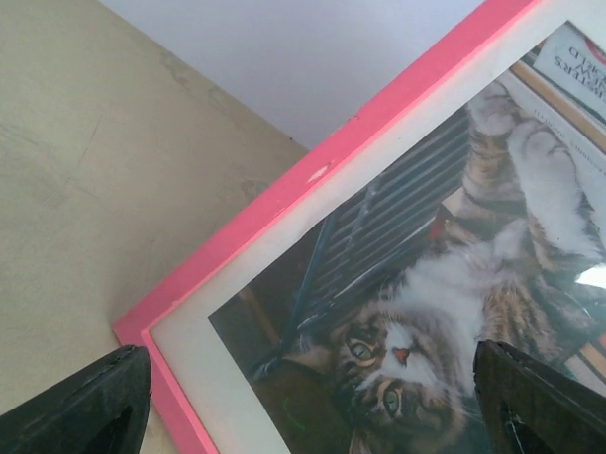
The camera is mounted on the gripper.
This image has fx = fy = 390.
Input: For the point at [602, 193] and the point at [1, 319], which is farther from the camera?
Output: The point at [1, 319] is deeper.
Input: Is the point at [126, 260] nearer to the point the photo was taken from than the point at [246, 97]? (yes/no)
Output: yes
Input: If I'm looking through this camera, how far away is the point at [189, 258]?
Output: Looks like 287 millimeters.
Input: Guess how far the point at [85, 231] is from the lens.
Output: Somewhere near 330 millimeters.
Input: From where this photo was taken, how far away is the point at [357, 162]?
Output: 249 millimeters.
